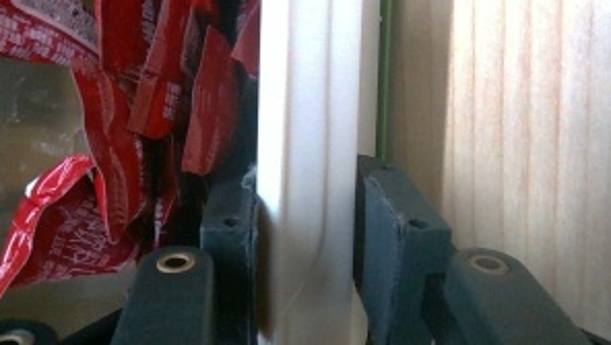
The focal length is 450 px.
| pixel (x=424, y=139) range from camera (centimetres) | 13 |
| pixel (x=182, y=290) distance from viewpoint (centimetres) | 6 |
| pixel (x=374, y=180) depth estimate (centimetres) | 9 |
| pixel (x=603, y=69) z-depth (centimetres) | 9 |
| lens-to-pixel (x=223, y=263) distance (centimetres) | 7 |
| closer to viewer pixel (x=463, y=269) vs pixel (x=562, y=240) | pixel (x=463, y=269) |
